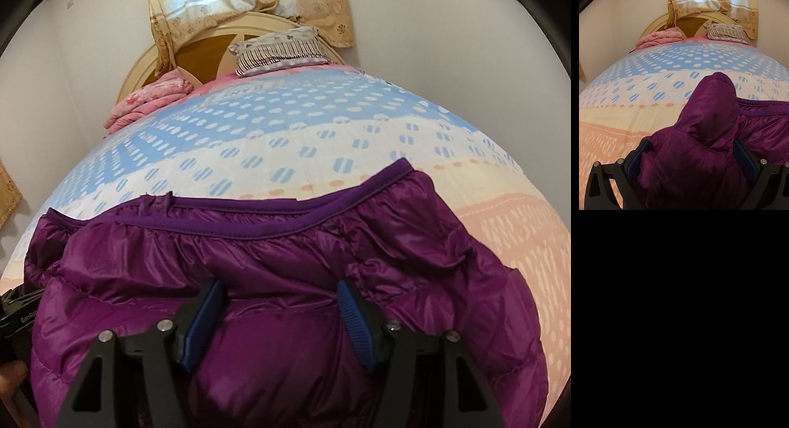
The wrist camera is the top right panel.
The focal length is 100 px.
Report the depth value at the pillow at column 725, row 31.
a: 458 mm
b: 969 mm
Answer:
b: 969 mm
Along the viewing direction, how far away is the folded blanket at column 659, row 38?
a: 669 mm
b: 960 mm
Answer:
b: 960 mm
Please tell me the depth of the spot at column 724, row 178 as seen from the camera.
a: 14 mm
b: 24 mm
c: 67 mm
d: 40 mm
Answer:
c: 67 mm
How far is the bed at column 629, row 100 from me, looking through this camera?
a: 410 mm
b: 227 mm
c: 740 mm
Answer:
b: 227 mm
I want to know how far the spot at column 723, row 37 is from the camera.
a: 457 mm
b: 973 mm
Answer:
b: 973 mm
